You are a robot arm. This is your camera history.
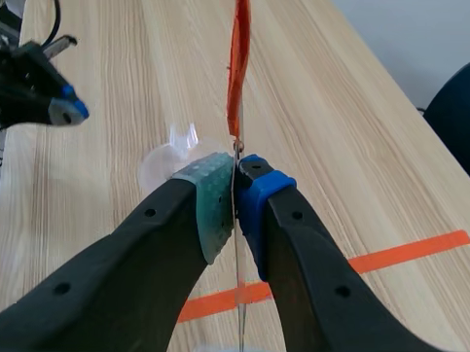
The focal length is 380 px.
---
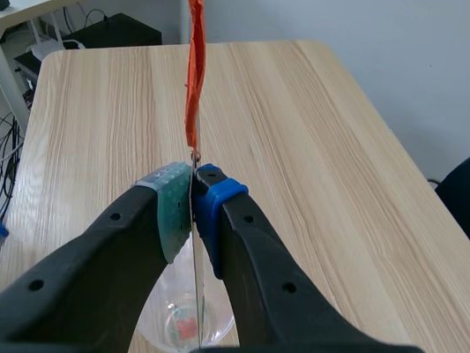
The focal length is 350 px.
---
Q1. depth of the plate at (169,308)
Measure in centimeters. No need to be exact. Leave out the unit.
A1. 39

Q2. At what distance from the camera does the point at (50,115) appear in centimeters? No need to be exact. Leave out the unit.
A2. 56

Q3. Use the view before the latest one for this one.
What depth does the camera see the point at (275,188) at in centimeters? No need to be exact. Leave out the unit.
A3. 10

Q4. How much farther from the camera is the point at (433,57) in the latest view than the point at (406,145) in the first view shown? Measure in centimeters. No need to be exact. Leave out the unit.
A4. 28

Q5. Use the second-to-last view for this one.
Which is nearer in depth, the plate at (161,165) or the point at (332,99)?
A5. plate at (161,165)

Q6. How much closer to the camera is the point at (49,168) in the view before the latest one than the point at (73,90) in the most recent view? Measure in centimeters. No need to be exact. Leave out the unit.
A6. 11

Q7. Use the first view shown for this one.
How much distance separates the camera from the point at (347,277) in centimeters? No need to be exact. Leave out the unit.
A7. 7

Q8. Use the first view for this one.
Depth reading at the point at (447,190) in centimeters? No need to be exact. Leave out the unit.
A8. 50

